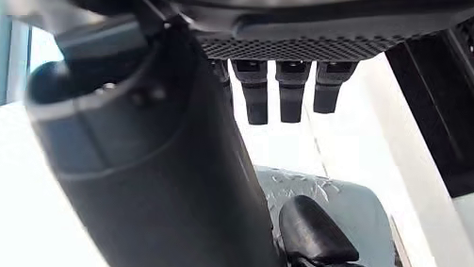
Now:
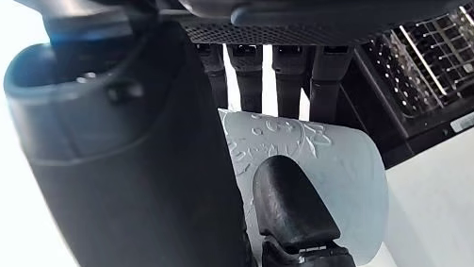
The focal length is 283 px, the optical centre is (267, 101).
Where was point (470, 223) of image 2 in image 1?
out of view
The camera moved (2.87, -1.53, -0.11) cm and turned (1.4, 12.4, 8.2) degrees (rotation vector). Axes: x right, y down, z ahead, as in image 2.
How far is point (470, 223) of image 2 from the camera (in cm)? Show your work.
In image 1: out of view, so can't triangulate
Depth by eye ≈ 31.6 cm
